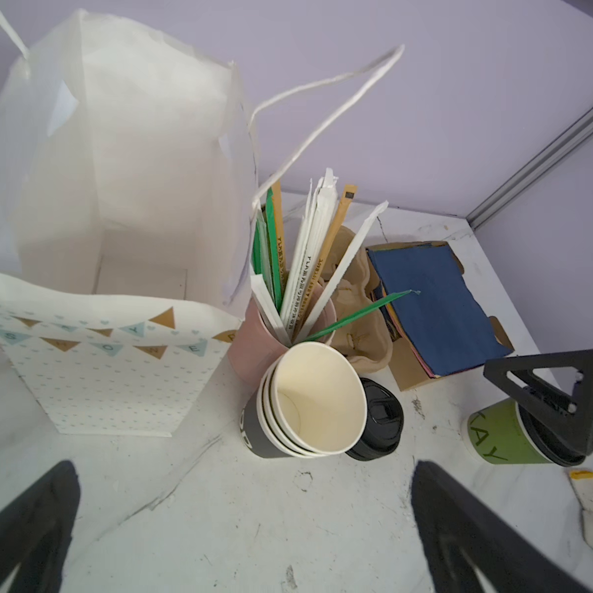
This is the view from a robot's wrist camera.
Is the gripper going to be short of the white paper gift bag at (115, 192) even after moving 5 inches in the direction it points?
Yes.
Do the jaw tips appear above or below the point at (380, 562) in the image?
The jaw tips appear above the point at (380, 562) in the image.
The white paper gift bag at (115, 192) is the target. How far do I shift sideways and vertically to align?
Approximately 5.7 inches to the left and 0.7 inches up.
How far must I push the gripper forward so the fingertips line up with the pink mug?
About 9.2 inches, forward only.
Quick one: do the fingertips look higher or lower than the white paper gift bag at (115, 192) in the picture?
The fingertips are lower in the picture.
